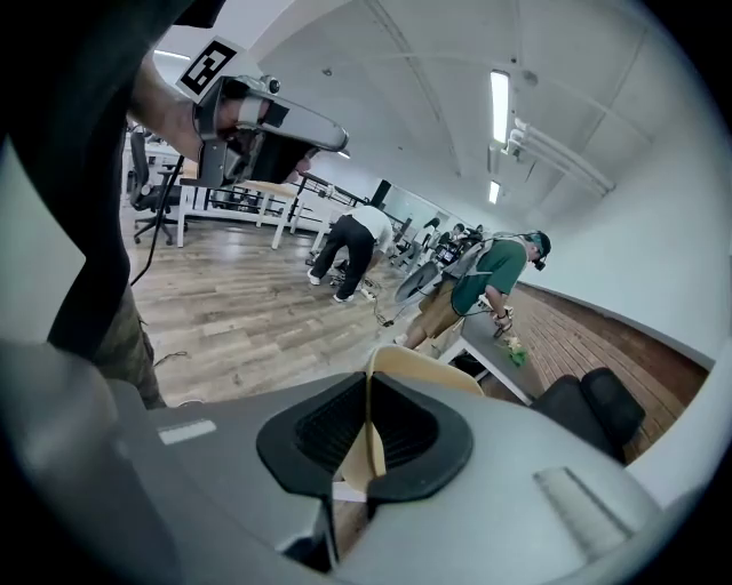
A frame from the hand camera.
Input: Could you estimate how far pixel column 454, row 218 is from the camera?
Output: 4.88 m
Input: Estimate depth: pixel column 470, row 272.
Output: 1.05 m
Input: Estimate the distance between the camera and pixel column 403, row 336.
Output: 1.87 m
Input: From the camera, how far is pixel column 323, row 266?
Output: 1.89 m
Input: Pixel column 468, row 305 further away than pixel column 307, row 269? True or false?
Output: False
